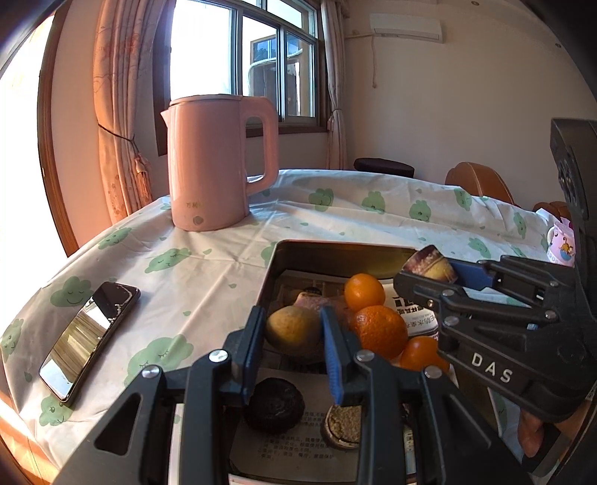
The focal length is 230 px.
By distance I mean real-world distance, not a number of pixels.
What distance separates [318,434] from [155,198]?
3.201 feet

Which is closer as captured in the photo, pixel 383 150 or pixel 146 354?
pixel 146 354

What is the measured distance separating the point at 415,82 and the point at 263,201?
245.2 centimetres

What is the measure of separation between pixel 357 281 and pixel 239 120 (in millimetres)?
285

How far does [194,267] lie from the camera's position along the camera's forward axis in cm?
25.7

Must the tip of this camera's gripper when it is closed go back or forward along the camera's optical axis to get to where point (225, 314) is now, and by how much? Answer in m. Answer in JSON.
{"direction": "forward", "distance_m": 0.064}

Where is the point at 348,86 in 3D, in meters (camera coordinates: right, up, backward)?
(0.628, 1.881, -1.971)

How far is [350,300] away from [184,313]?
0.15 meters

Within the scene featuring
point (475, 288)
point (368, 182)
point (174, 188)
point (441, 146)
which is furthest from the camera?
point (441, 146)

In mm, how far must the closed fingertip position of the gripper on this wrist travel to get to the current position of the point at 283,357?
49

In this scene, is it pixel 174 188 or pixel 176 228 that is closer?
pixel 174 188

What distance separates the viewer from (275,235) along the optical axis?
0.32 metres

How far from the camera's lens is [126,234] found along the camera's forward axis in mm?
284

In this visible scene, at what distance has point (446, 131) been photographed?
1.69 metres

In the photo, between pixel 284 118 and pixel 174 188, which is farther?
pixel 284 118

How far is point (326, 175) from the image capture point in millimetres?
414

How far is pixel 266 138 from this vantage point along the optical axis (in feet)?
1.08

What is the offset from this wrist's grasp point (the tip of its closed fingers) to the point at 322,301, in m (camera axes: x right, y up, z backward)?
(0.020, 0.005, -0.016)

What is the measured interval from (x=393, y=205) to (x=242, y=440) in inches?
15.90

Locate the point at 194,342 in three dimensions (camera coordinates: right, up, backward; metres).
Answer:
(-0.080, -0.071, -0.165)

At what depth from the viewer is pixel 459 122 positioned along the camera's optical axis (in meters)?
1.55

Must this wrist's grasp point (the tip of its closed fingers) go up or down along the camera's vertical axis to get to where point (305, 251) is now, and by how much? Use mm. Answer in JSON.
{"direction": "up", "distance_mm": 39}

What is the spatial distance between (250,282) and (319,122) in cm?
226.5

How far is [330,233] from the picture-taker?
32.4cm

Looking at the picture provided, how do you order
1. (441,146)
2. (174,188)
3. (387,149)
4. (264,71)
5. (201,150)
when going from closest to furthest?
(201,150) → (174,188) → (264,71) → (441,146) → (387,149)

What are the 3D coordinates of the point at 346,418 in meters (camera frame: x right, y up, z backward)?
(0.028, -0.084, -0.093)

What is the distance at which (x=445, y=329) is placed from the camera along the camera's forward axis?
2.93 inches
